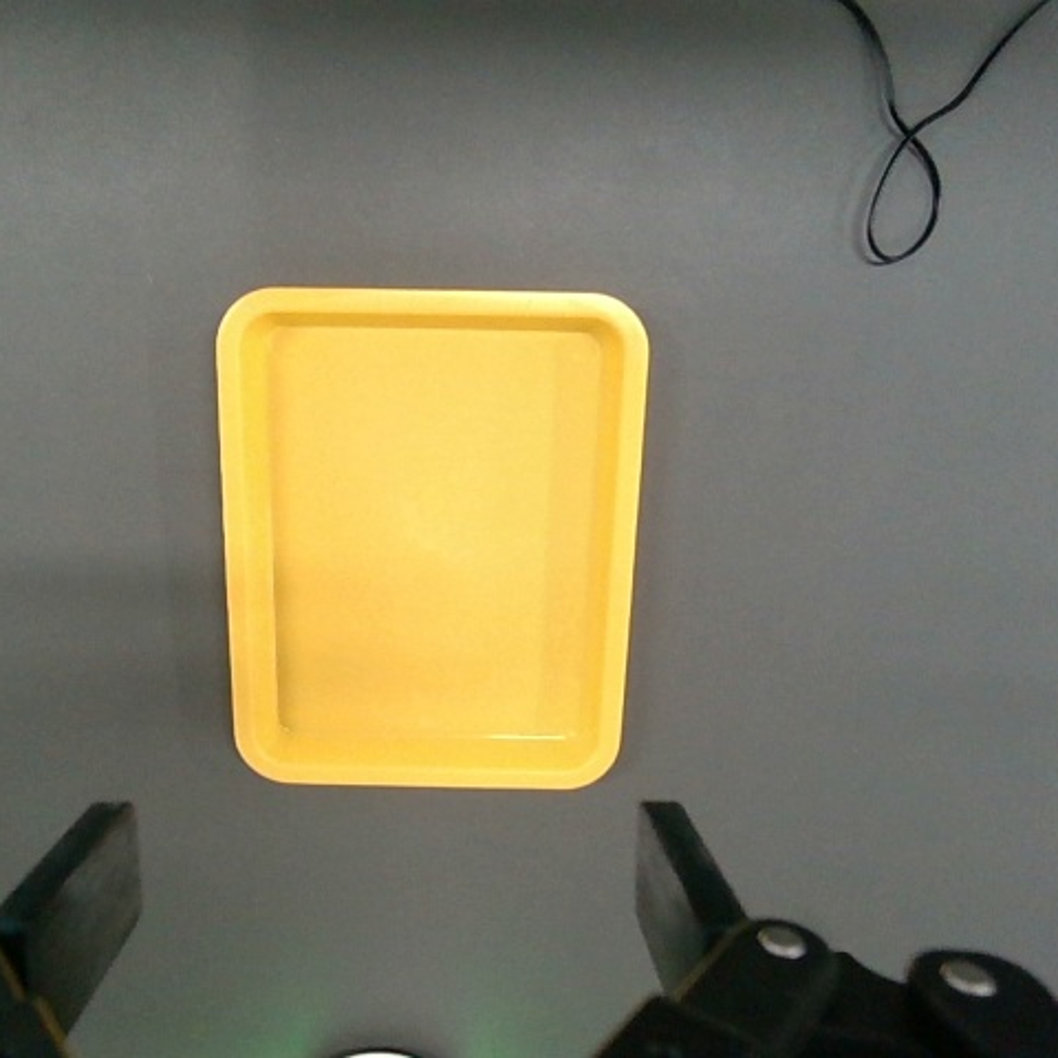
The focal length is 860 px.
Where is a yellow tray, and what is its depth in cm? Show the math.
Location: (433, 446)
Endpoints: (424, 785), (434, 292)
Apparent size = √((434 - 424)² + (785 - 292)²) = 493 px
True size ≈ 33.0 cm
Depth = focal length × true size / apparent size = 860 × 33.0 / 493 = 57.6 cm
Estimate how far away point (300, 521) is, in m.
0.57
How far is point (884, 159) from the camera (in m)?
0.51
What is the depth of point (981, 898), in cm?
63.3
